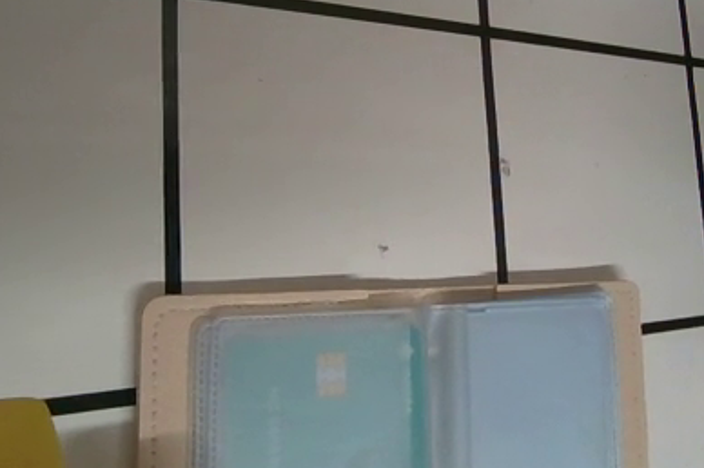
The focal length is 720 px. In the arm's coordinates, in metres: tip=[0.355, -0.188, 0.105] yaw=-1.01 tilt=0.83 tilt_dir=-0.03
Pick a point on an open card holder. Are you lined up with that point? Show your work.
Open card holder: at (403, 441)
Going straight down, the gripper lands at: (210, 382)
Offset right in the image ≈ 0.052 m
Offset up in the image ≈ -0.017 m
Image right, in the arm's axes = (cos(yaw), sin(yaw)) = (cos(-1.01), sin(-1.01)) = (0.532, -0.847)
Image up, in the arm's axes = (-sin(yaw), cos(yaw)) = (0.847, 0.532)
Move = offset right * image right + offset up * image up = 0.052 * (0.532, -0.847) + (-0.017) * (0.847, 0.532) = (0.013, -0.053) m
Target = tip + move = (0.355, -0.188) + (0.013, -0.053) = (0.368, -0.241) m
Length of the move = sqrt(0.013^2 + (-0.053)^2) = 0.055 m
Lined up (within 0.02 m)? 0.055 >= 0.02, so no
